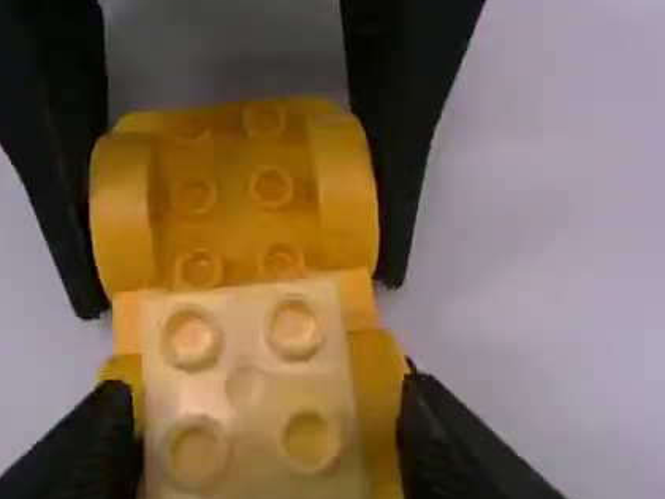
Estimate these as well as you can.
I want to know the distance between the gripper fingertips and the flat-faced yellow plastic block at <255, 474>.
1.0 cm

